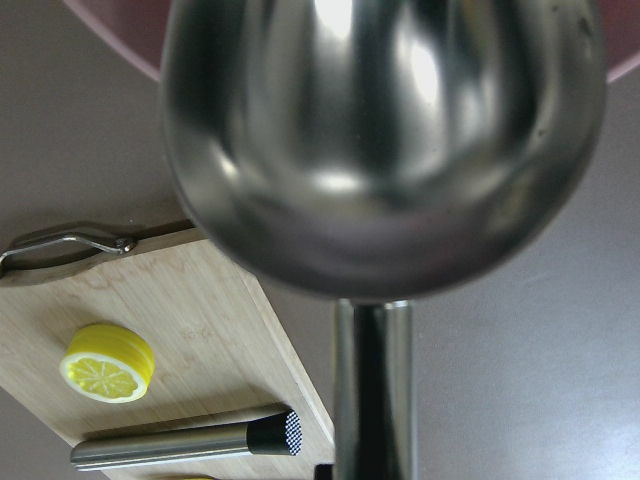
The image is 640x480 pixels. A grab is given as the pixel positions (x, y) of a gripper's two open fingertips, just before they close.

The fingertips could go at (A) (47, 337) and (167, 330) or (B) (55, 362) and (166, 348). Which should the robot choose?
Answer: B

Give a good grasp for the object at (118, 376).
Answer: [[55, 338], [167, 377]]

